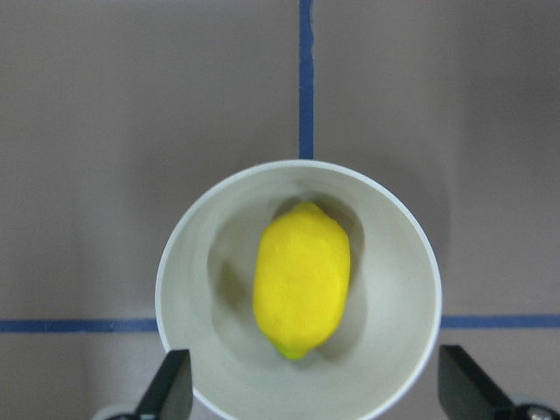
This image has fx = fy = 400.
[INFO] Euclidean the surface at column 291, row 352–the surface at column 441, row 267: 121 millimeters
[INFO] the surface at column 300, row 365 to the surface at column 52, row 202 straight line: 204 millimeters
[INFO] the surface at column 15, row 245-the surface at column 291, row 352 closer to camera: The surface at column 291, row 352
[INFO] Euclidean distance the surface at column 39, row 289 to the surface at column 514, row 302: 334 millimeters
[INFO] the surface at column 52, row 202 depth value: 282 millimeters
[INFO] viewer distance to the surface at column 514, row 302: 281 millimeters
